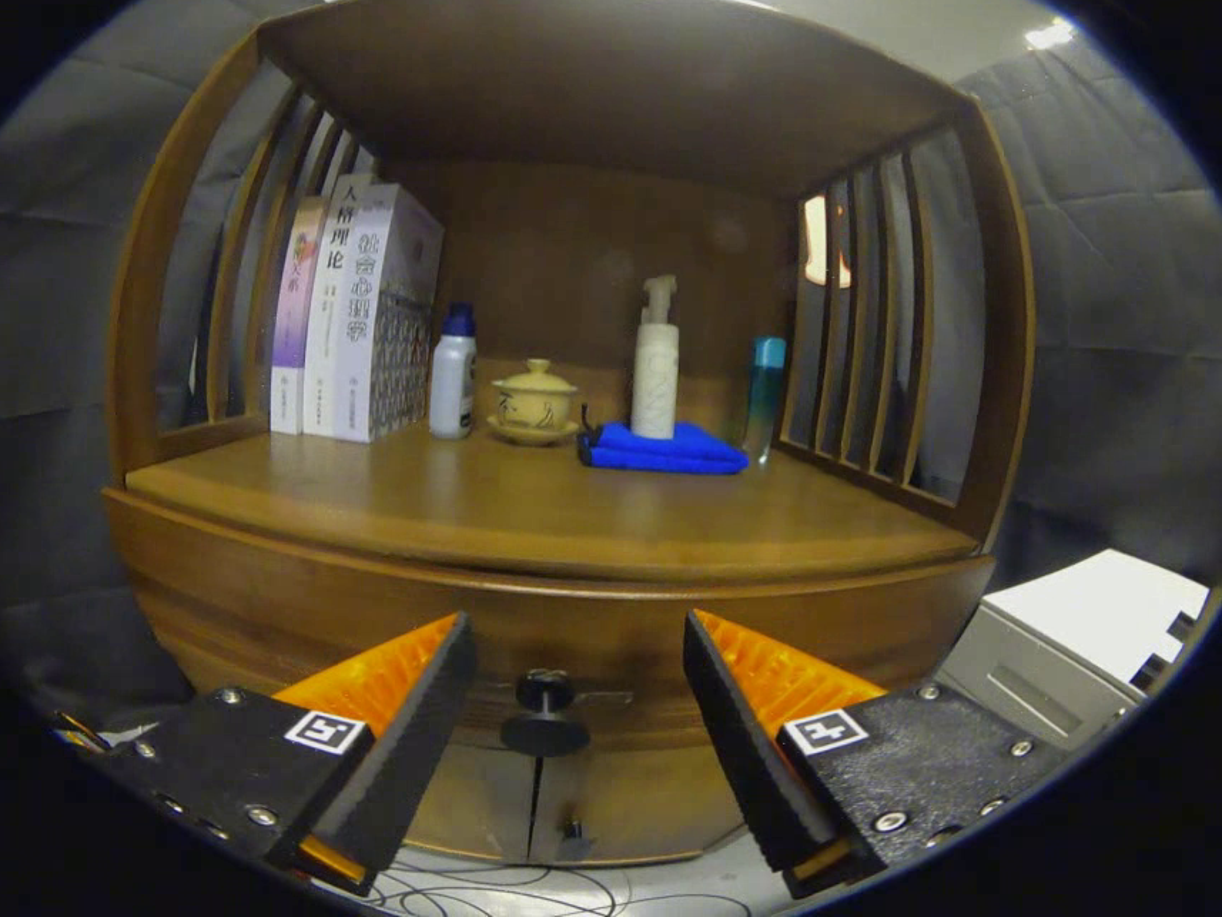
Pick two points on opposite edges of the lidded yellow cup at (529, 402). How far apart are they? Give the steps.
Physical size ~ 7.7 cm
Opposite edges: (494, 402), (578, 402)
Size in pixels = 578 - 494 = 84 px
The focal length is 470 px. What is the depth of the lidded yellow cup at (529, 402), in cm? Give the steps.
Distance = focal length * physical size / size in pixels = 470 * 7.7 / 84 = 43.1 cm
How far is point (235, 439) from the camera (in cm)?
30.3
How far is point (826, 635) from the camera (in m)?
0.18
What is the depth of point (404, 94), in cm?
30.0
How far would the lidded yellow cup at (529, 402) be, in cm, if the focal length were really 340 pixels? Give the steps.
Distance = focal length * physical size / size in pixels = 340 * 7.7 / 84 = 31.2 cm
